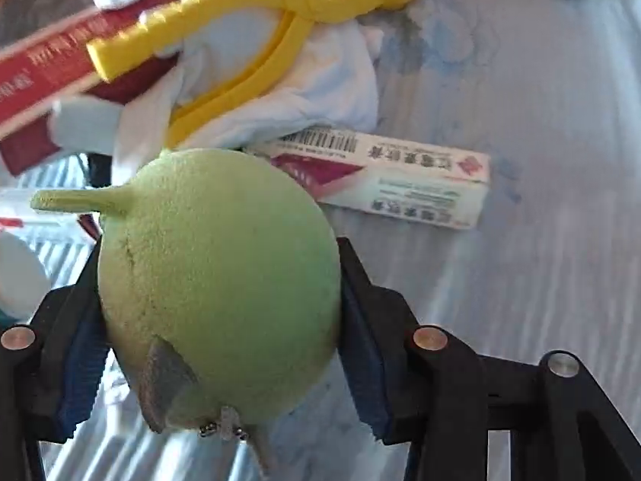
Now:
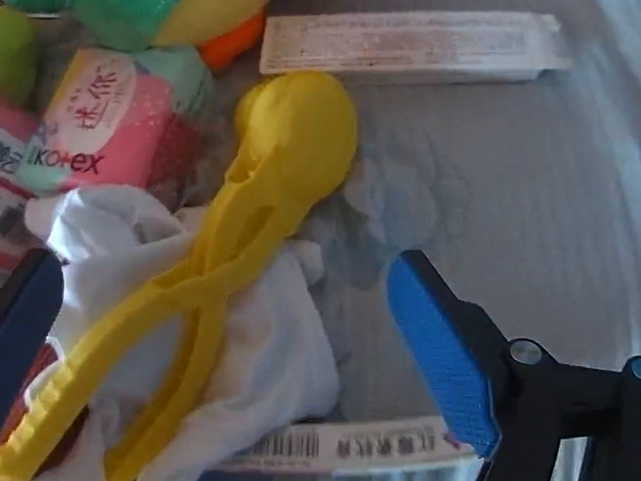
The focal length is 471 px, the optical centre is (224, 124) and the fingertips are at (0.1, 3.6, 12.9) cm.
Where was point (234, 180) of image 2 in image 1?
out of view
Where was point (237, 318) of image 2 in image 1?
[312, 46]
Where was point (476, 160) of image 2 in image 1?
[509, 26]
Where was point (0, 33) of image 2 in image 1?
out of view
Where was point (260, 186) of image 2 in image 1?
out of view
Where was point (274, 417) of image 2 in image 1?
[326, 113]
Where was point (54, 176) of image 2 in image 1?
out of view
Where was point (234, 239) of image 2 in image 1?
out of view
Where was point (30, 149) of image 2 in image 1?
out of view
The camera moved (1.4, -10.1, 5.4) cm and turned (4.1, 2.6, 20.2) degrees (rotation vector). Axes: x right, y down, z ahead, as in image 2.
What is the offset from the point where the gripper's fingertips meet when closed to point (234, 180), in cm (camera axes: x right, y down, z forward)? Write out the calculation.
Same point in image 1: out of view, so can't triangulate
Depth ≈ 16.9 cm
Right of the camera = (x - centre x) * depth / focal length = (234 - 224) * 16.9 / 471 = 0.4 cm
Down from the camera = (y - centre y) * depth / focal length = (180 - 124) * 16.9 / 471 = 2.0 cm
From the fingertips = (right, down, depth) - fingertips = (0.4, 2.0, 16.9) - (0.1, 3.6, 12.9) = (0.3, -1.6, 4.0) cm
Is that point where the fingertips would close? no
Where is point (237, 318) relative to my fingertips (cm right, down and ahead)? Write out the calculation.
Same point in image 1: (312, 46)
Lens distortion: small
Without the rotation = (312, 46) rotated by (-4.1, -2.6, -20.2) degrees = (264, 59)
Parallax in y = 59 - 318 = -259 px
Pixels from centre = 59 - 124 = -65 px
Depth = (focal length * move down - pixels from centre * move ahead) / parallax = (471 * (-10.1) - (-65) * 5.4) / (-259) = (-4757.1 - (-351)) / (-259) = -4406.1 / (-259) = 17.0 cm
Right of the camera ≈ 0.5 cm
Down from the camera ≈ 7.5 cm
From the fingertips = (right, down, depth) - fingertips = (0.5, 7.5, 17.0) - (0.1, 3.6, 12.9) = (0.4, 3.9, 4.1) cm
Is that point where the fingertips would close? no
